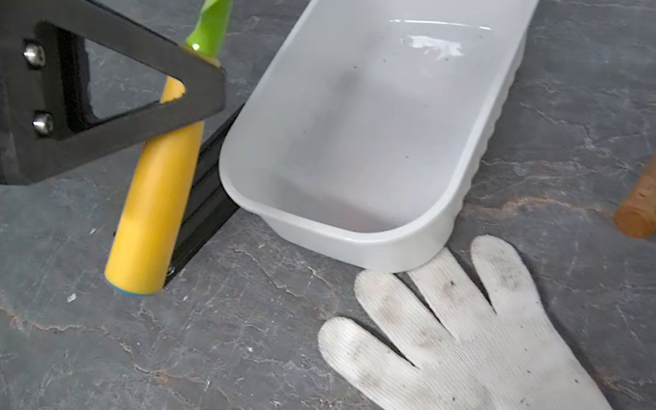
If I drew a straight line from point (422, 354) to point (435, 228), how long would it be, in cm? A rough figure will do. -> About 7 centimeters, straight-line.
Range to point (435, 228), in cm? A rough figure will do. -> Roughly 27 centimeters from the viewpoint.
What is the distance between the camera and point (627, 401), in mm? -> About 239 millimeters.
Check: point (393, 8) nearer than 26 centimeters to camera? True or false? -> false
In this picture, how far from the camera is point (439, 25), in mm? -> Point (439, 25) sits about 422 millimeters away.
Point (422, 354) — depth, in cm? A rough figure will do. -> 27 centimeters, roughly.
